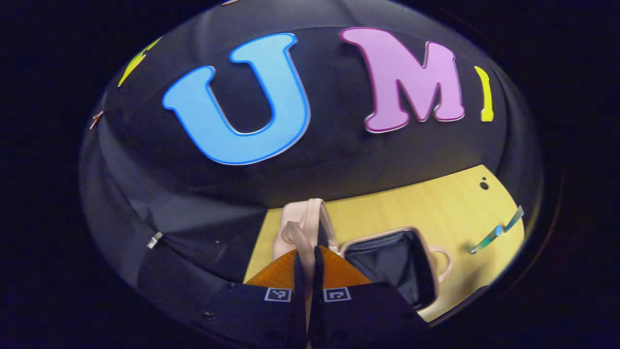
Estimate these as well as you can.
Looking at this photo, is the spot at pixel (267, 279) or the spot at pixel (402, 97) farther from where the picture was taken?
spot at pixel (402, 97)
From the camera's point of view, is the spot at pixel (315, 109) or the pale translucent strap handle at pixel (296, 238) farther away?
spot at pixel (315, 109)
Find the depth of the spot at pixel (386, 263). In cm, please.
33.5
Looking at this photo, what's the depth of the spot at pixel (200, 150) in cm?
35.4
What's the depth to the spot at pixel (307, 244) in cm?
12.3
The spot at pixel (274, 122) — depth in cm?
31.1
